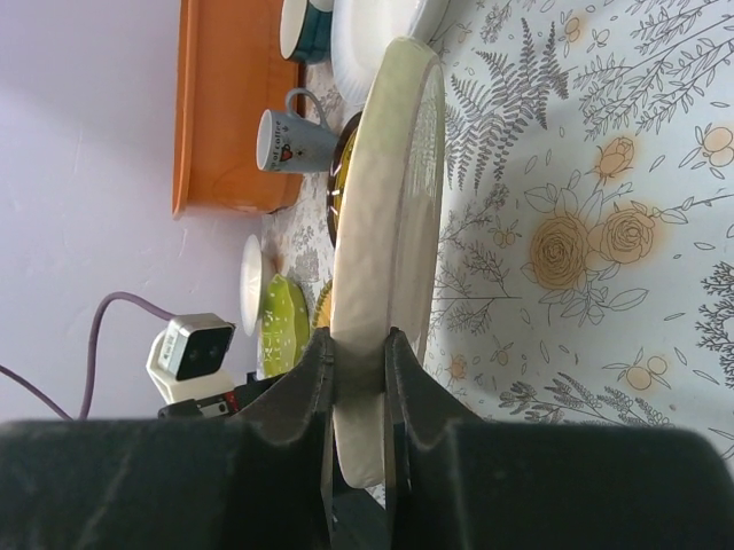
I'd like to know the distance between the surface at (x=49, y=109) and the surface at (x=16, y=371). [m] 0.457 m
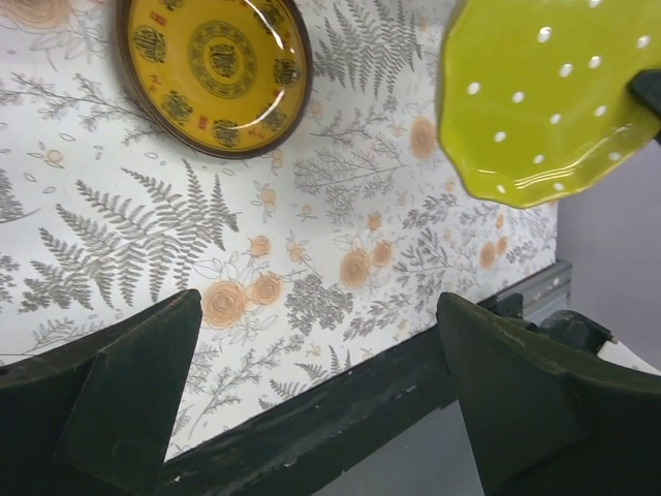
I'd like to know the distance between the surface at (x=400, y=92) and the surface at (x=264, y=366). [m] 0.311 m
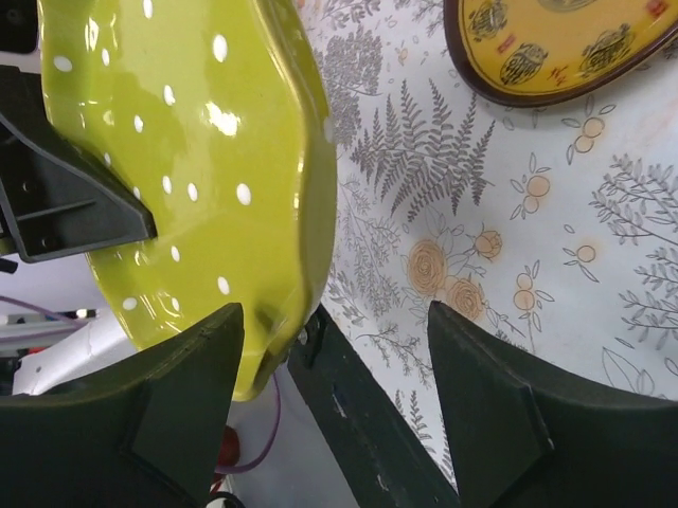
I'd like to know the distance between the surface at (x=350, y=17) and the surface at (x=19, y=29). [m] 0.252 m
